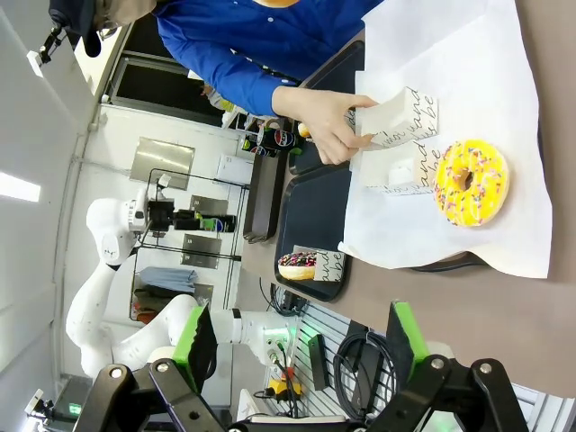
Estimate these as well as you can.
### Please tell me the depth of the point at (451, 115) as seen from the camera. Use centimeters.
33.3 centimeters

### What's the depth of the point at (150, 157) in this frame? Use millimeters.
4153 millimeters

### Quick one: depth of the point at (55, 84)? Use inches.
98.4 inches

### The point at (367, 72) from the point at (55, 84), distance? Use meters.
3.424 meters

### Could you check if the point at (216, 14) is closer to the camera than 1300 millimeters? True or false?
True

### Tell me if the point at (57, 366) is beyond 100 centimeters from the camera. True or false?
True

